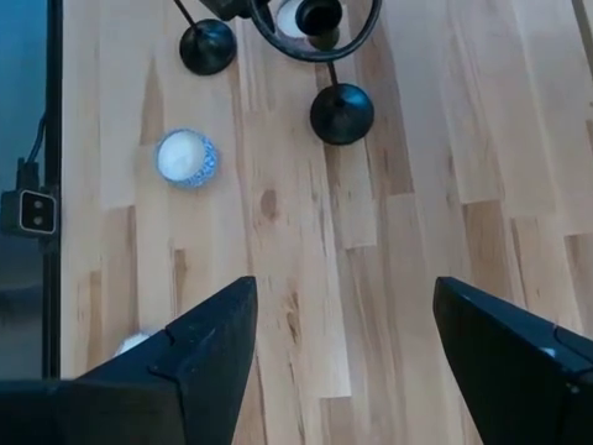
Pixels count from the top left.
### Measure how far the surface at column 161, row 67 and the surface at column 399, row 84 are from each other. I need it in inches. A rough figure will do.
About 11 inches.

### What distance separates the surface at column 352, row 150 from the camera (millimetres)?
About 430 millimetres.

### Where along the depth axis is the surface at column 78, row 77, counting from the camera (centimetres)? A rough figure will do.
About 51 centimetres.

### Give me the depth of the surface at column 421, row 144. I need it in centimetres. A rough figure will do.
About 42 centimetres.

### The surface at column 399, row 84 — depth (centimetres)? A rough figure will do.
About 43 centimetres.

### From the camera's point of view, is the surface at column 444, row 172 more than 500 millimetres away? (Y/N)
N.

